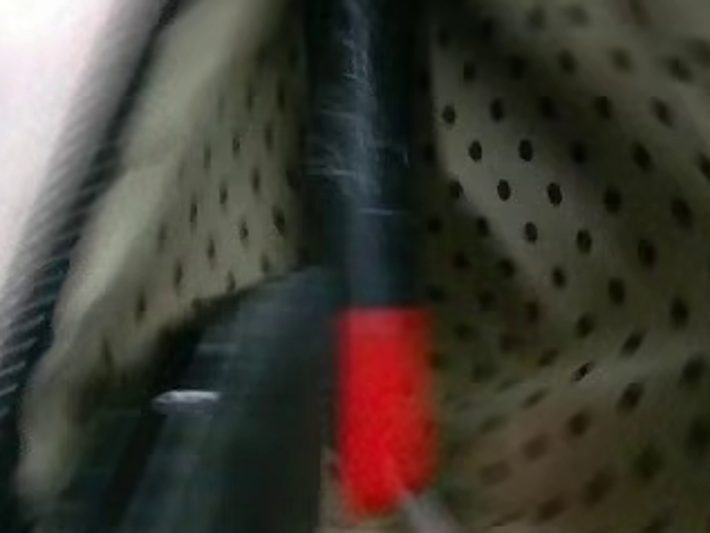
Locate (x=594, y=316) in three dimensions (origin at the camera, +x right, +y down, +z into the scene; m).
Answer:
(0.035, 0.007, 0.127)

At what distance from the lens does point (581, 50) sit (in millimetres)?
111

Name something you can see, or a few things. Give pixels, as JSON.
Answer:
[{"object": "red marker", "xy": [377, 274]}]

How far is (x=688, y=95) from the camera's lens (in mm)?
94

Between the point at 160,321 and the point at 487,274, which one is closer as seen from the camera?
the point at 160,321

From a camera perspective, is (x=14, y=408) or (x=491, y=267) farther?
(x=491, y=267)

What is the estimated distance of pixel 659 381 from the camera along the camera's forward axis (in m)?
0.11

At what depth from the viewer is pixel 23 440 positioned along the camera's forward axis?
2.77 inches

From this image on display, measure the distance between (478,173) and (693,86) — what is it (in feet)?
0.17

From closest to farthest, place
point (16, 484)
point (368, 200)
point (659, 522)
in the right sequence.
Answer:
point (16, 484) < point (659, 522) < point (368, 200)

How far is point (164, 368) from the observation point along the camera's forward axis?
0.08 m

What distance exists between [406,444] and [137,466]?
0.07m

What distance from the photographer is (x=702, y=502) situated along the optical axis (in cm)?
9.9

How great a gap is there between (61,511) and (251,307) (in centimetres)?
2.6

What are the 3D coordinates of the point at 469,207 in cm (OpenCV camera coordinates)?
(1.9, -1.0, 14.2)

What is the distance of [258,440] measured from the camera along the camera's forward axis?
7.5 centimetres

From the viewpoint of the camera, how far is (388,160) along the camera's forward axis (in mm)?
137
